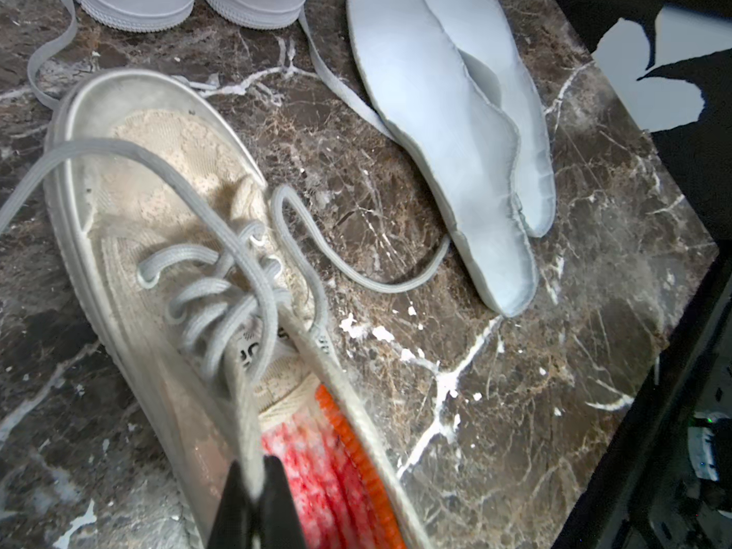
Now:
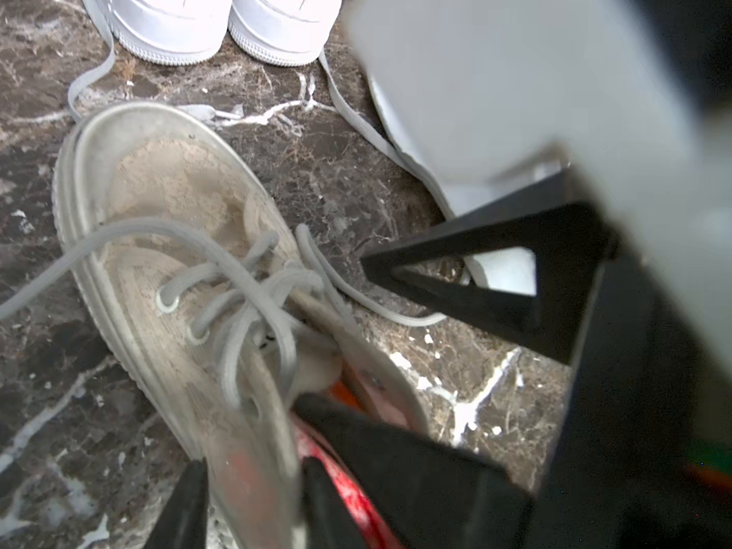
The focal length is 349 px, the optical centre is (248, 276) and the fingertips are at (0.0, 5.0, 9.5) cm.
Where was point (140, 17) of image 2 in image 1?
out of view
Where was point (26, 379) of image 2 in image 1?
[2, 373]
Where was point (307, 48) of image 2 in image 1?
[286, 9]
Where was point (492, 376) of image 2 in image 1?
[473, 344]
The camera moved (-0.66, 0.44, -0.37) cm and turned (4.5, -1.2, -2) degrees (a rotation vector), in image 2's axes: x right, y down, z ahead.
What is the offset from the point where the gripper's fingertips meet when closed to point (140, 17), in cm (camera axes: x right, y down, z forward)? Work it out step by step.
Same point in image 1: out of view, so can't triangulate
Estimated depth ≈ 19.2 cm
Right of the camera ≈ -5.9 cm
Down from the camera ≈ -13.4 cm
Offset = (right, down, depth) − fingertips = (-5.9, -13.4, 19.2) − (0.0, 5.0, 9.5) = (-5.9, -18.4, 9.7) cm
Between the fingers? no
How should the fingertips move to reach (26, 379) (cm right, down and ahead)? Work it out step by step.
Same point in image 1: (2, 373)
Lens distortion: small
Without the rotation = (2, 373) rotated by (-4.5, 1.2, 2) degrees = (3, 393)
Disparity in x = 3 − 26 = -23 px
Pixels from centre = 3 − 248 = -245 px
Depth = (focal length × move right − pixels from centre × move ahead) ÷ disparity = (349 × (-0.66) − (-245) × (-0.37)) ÷ (-23) = (-230.34 − 90.65) ÷ (-23) = -320.99 ÷ (-23) = 14.0 cm
Right of the camera ≈ -8.9 cm
Down from the camera ≈ 3.9 cm
Offset = (right, down, depth) − fingertips = (-8.9, 3.9, 14.0) − (0.0, 5.0, 9.5) = (-8.9, -1.1, 4.5) cm
Between the fingers? no
